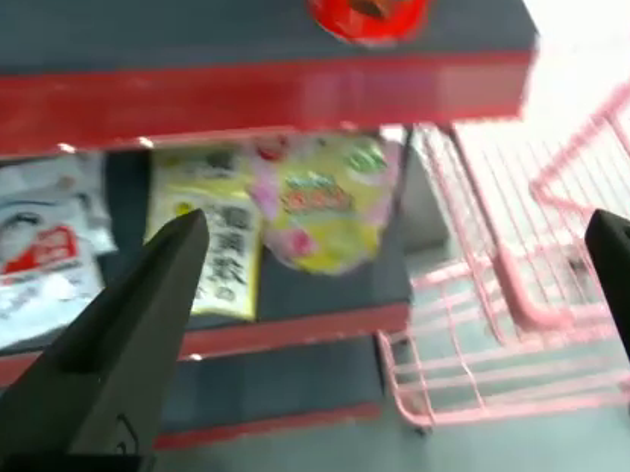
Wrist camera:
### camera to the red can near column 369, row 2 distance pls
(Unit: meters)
0.240 meters

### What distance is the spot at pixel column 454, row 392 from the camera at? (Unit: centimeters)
103.4 centimeters

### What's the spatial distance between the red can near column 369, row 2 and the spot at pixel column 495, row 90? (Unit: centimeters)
9.3 centimeters

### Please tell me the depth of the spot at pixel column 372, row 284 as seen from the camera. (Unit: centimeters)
65.4 centimeters

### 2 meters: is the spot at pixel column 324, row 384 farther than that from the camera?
no

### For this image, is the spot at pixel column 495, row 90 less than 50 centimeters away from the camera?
yes

